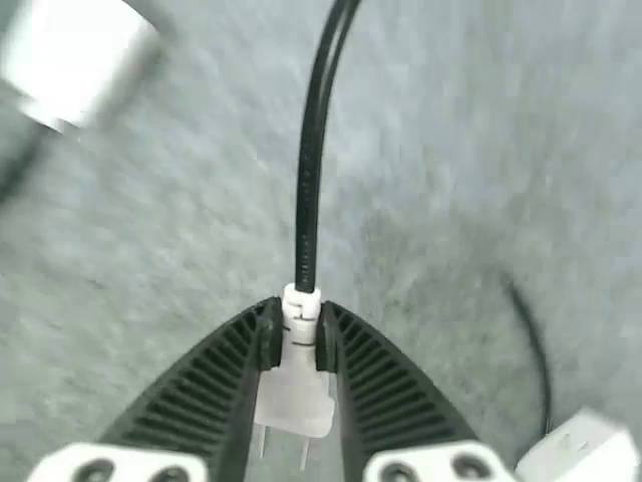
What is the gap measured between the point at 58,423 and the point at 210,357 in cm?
13.7

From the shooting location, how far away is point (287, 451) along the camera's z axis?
0.213 metres

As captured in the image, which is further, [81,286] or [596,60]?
[596,60]

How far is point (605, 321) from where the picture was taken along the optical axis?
24.0 cm

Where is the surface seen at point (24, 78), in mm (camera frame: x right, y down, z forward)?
(-119, -64, 186)

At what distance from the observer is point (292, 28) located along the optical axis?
204mm

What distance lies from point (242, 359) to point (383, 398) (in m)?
0.033

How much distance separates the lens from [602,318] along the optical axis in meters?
0.240

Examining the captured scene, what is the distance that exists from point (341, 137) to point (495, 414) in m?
0.159

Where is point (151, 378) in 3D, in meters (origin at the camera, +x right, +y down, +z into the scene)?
(-0.073, 0.063, 0.203)

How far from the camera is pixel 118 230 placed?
0.198 m

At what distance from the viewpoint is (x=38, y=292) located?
193 mm

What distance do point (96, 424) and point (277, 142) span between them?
0.147 meters

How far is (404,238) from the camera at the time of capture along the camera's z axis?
22.0cm

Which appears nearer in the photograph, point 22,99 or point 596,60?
point 22,99

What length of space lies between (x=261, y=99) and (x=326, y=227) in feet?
0.212

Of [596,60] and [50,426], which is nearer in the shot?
[50,426]

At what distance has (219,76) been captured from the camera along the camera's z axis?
0.200m

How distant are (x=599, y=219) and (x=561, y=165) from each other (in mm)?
36

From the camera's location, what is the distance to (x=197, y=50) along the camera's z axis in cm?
19.8

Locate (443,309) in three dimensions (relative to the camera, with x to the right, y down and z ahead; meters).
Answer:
(0.063, 0.036, 0.225)
